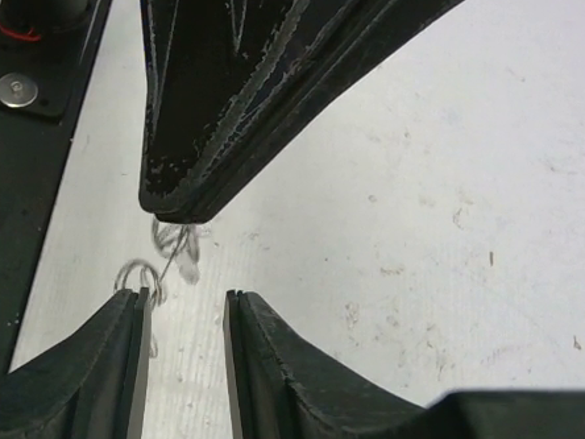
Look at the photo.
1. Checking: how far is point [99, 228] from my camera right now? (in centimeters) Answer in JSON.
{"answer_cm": 38.5}
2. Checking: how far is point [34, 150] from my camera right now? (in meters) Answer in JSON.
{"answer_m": 0.388}
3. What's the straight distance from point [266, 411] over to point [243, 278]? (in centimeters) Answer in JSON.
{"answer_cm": 32.8}
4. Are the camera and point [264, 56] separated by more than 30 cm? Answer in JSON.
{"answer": false}
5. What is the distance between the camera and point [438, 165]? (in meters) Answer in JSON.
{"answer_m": 0.515}
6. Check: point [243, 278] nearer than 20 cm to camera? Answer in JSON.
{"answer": false}
